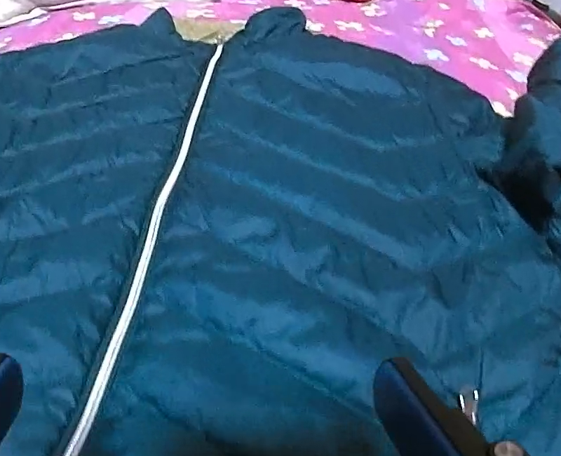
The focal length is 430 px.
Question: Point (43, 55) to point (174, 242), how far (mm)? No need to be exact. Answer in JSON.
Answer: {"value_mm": 302}

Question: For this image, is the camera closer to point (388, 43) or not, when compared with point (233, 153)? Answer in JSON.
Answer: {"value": false}

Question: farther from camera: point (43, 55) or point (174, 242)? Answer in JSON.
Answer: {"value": "point (43, 55)"}

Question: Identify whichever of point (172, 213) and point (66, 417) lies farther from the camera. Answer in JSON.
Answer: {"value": "point (172, 213)"}

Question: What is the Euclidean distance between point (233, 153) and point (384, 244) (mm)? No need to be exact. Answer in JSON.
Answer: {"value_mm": 126}

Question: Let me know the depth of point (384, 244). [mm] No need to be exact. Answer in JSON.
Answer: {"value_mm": 246}

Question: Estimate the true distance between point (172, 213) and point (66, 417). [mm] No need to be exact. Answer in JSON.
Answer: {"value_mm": 133}

